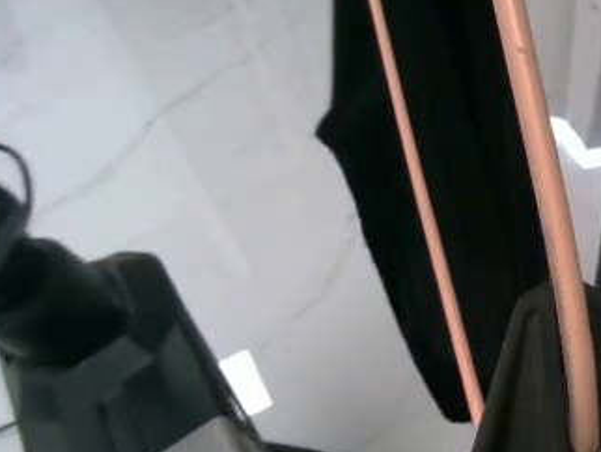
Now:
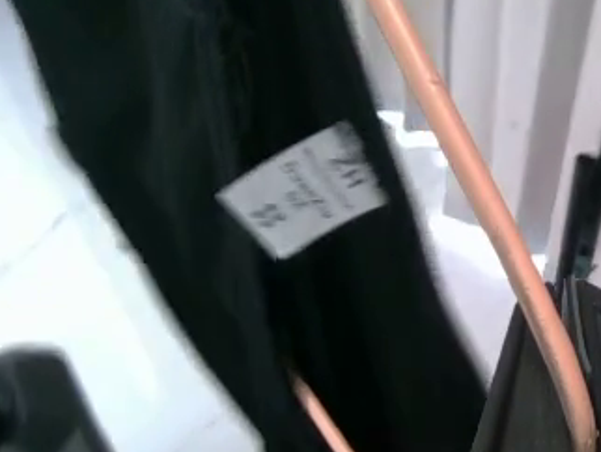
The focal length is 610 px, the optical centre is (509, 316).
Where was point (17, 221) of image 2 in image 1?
[115, 125]
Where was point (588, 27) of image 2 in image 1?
out of view
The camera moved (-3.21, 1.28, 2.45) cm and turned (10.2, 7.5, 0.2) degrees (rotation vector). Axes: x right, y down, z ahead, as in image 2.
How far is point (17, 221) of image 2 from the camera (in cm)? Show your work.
In image 1: (115, 125)
Lens distortion: too large to triangulate
Depth by eye ≈ 172.7 cm
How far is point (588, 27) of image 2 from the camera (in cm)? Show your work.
In image 1: out of view, so can't triangulate
Depth by eye ≈ 109.4 cm
